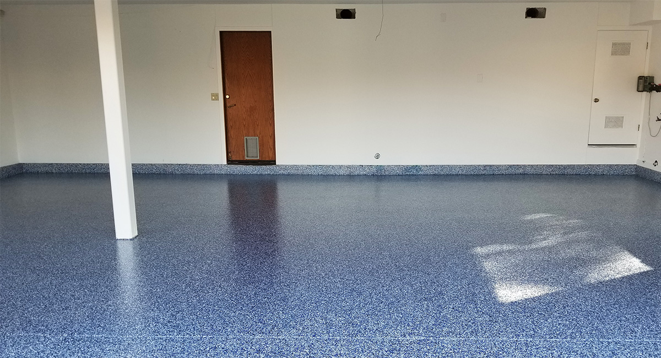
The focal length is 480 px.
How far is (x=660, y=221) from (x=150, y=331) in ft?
16.3

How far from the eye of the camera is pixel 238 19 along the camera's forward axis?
291 inches

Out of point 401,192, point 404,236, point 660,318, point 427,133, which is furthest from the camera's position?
point 427,133

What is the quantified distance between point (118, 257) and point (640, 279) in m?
4.06

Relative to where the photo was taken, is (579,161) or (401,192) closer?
(401,192)

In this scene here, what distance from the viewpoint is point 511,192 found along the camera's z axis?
6.39 m

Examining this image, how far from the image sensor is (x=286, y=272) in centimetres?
366

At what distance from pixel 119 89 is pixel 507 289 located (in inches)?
141

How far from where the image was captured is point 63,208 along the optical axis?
5609 millimetres

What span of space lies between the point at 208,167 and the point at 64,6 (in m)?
3.33

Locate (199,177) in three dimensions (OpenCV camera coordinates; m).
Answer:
(-2.09, -0.02, 7.61)

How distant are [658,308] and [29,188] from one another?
737 centimetres

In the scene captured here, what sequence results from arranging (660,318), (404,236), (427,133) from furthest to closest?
(427,133) → (404,236) → (660,318)

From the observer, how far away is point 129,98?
7.70 m

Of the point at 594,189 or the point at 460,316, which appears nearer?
the point at 460,316

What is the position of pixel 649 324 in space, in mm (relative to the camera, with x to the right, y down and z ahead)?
(1874, 857, 2799)

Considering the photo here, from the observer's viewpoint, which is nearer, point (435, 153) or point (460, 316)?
point (460, 316)

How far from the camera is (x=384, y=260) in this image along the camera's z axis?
12.8ft

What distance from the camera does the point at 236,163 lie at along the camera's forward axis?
7957 mm

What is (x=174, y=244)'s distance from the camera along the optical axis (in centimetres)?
432

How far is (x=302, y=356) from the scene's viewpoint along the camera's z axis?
2.50m

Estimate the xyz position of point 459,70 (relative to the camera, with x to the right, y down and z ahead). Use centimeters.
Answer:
(201, -169, 743)

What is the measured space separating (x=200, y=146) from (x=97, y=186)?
66.8 inches
